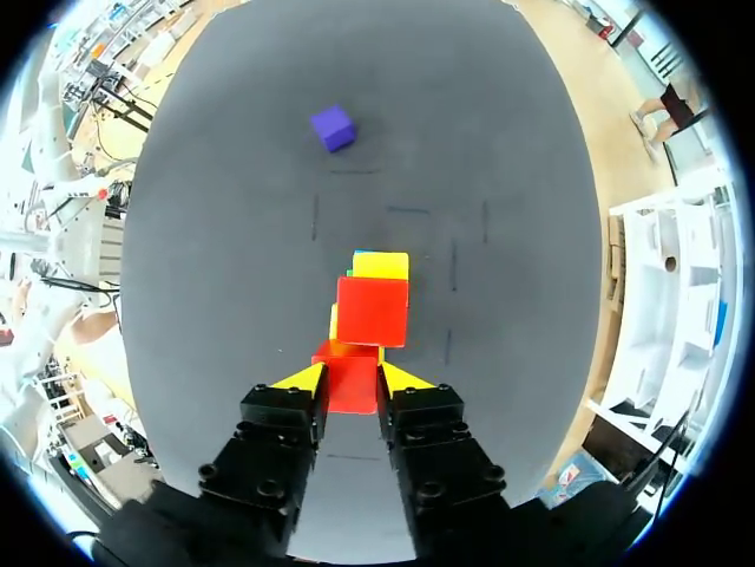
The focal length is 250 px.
(1) Moving straight at a fixed speed, which of the purple cube @ [334, 126] or the red cube @ [373, 304] would take the camera fewer seconds to touch?
1) the purple cube 2) the red cube
Solution: 2) the red cube
(2) Trimming the image from the bottom edge upward, which of the purple cube @ [334, 126] or the red cube @ [373, 304] stays visible longer?
1) the red cube 2) the purple cube
Solution: 2) the purple cube
